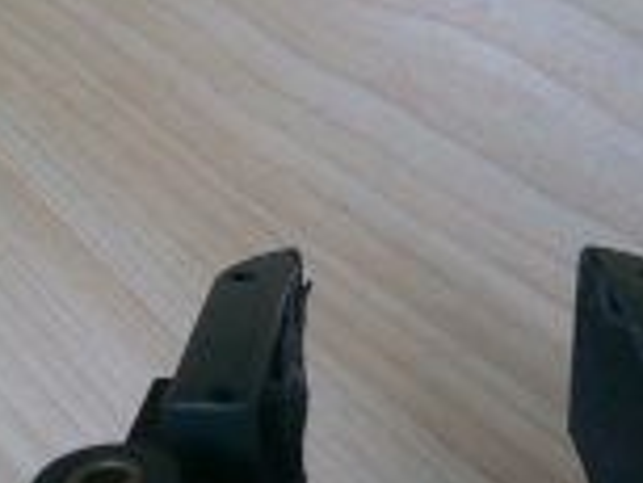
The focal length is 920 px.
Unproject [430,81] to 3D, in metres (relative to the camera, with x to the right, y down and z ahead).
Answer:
(0.020, -0.029, 0.165)

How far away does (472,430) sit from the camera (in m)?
0.144

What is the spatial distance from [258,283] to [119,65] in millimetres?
103

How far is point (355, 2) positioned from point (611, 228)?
0.065 m

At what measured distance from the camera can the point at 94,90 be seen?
0.184 metres

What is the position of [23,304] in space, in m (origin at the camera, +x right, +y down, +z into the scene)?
(-0.055, 0.012, 0.172)

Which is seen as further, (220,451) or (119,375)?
(119,375)

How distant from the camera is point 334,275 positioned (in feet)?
0.520

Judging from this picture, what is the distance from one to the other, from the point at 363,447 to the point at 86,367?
53 mm

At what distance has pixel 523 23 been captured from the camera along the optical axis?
0.164 m

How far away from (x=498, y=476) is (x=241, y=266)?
64mm

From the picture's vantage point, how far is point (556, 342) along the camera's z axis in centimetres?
14.5

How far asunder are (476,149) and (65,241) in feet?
0.257

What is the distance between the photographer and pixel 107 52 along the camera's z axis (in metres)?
0.186

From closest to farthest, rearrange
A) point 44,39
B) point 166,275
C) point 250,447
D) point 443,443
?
point 250,447, point 443,443, point 166,275, point 44,39

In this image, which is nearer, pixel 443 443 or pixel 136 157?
pixel 443 443

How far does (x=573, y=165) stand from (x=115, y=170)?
0.085 metres

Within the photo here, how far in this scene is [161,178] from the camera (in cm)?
17.3

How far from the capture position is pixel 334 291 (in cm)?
15.7

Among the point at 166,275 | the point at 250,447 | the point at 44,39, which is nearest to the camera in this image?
the point at 250,447

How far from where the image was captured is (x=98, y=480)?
0.070 metres

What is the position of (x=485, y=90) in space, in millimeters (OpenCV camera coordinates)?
(29, -27, 162)
